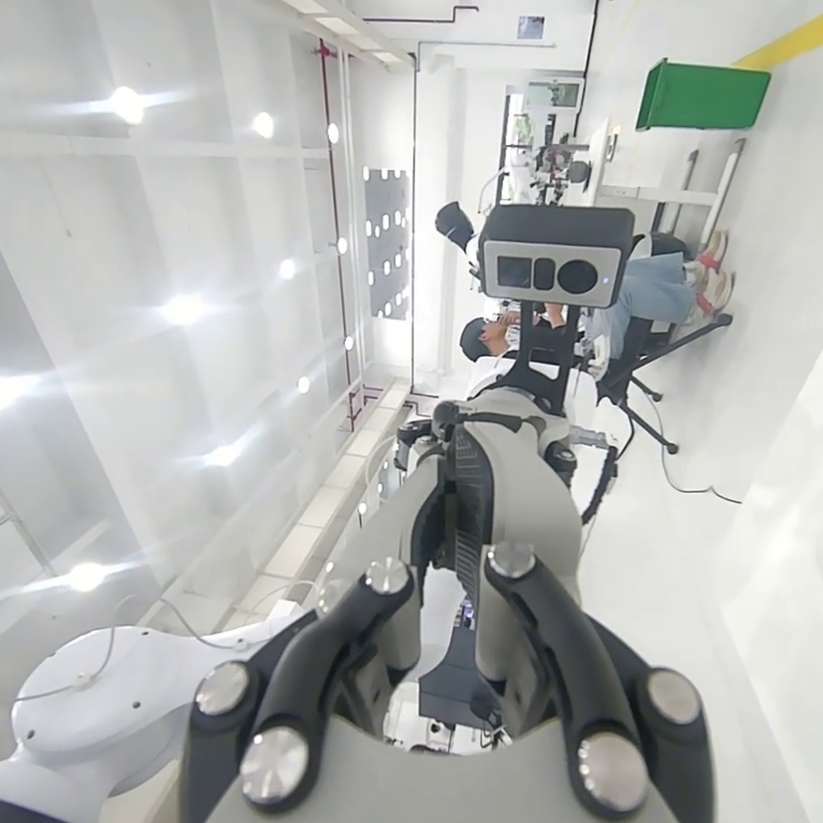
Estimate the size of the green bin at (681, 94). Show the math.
Physical size ≈ 49.5 cm
Edge pixels: (643, 94), (759, 108)
Size in the image = √((759 − 643)² + (108 − 94)²) = 117 px
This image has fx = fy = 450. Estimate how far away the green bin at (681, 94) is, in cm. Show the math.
Distance = focal length × physical size / size in the image = 450 × 49.5 / 117 = 190.4 cm
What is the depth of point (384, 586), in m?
0.084
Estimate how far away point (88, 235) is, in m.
3.094
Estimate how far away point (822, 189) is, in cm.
142.5
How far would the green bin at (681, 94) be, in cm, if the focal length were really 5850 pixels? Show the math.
Distance = focal length × physical size / size in the image = 5850 × 49.5 / 117 = 2475.0 cm
